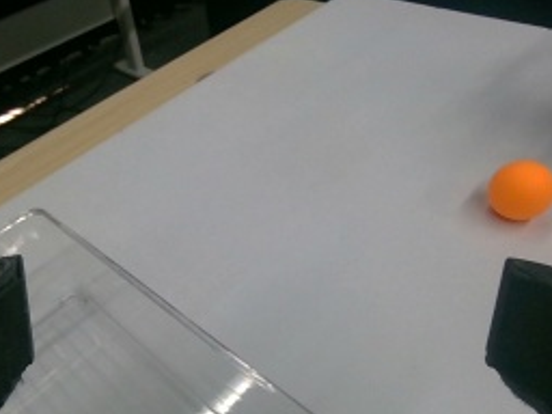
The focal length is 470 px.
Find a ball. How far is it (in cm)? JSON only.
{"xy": [525, 188], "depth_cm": 30.3}
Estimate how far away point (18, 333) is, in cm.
7.9
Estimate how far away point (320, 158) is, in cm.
39.8
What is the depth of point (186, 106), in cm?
47.6
